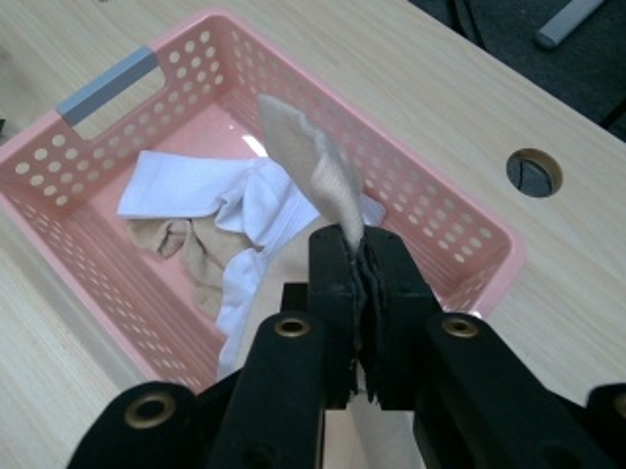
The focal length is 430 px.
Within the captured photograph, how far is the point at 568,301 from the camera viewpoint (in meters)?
0.329

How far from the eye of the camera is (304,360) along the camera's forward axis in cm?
6.4

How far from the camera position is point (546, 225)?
0.352 metres

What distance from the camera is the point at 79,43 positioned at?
1.392 ft

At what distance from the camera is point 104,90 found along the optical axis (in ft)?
0.990

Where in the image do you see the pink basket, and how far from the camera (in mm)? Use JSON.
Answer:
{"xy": [26, 184], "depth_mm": 300}

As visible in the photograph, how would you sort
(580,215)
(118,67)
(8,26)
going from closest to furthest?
(118,67) → (580,215) → (8,26)

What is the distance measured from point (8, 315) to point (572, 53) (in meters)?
1.456

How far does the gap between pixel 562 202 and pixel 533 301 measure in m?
0.095

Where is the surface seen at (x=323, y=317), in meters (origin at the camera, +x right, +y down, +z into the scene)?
(0.002, 0.016, 0.079)

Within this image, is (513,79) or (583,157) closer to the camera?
(583,157)

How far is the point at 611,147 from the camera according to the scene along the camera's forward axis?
38.1 cm

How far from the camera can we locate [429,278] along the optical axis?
33.1 centimetres

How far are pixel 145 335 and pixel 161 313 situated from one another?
0.161 ft

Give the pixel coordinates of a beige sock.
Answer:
[312, 167]

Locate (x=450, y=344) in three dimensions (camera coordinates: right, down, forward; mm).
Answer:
(22, 17, 67)

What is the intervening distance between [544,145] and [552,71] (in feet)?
3.343

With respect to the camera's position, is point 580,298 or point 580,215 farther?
point 580,215

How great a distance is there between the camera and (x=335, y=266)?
0.089 metres
